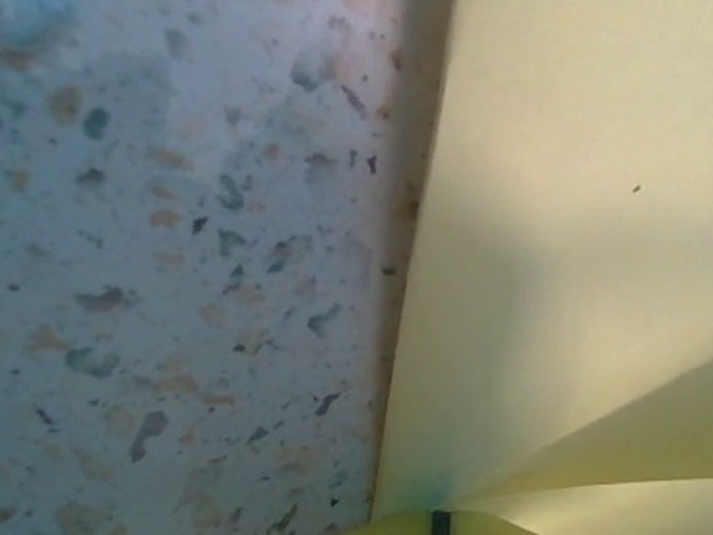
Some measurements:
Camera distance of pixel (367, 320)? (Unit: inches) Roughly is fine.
3
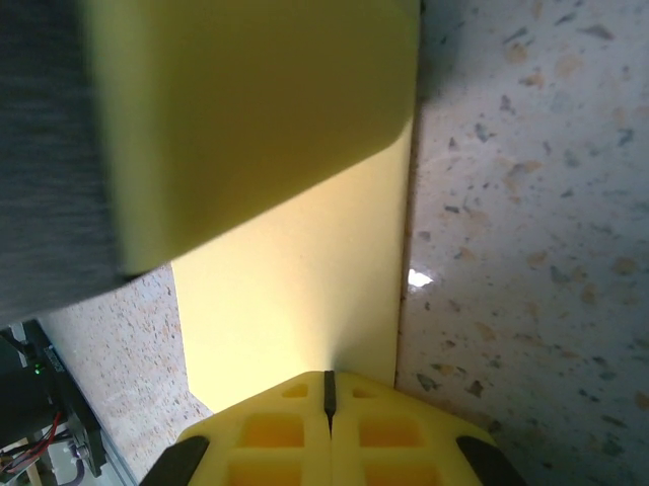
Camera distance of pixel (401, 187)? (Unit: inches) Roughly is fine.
3
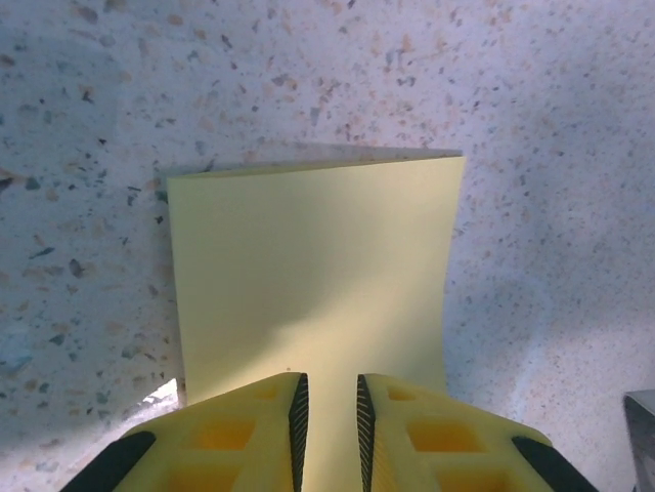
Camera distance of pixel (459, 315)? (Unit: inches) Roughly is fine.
6
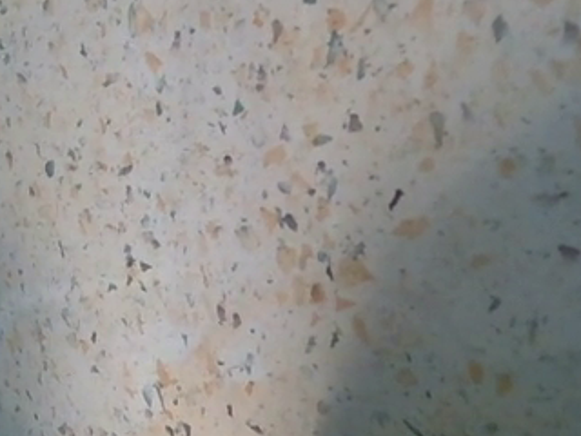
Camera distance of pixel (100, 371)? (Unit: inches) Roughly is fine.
5
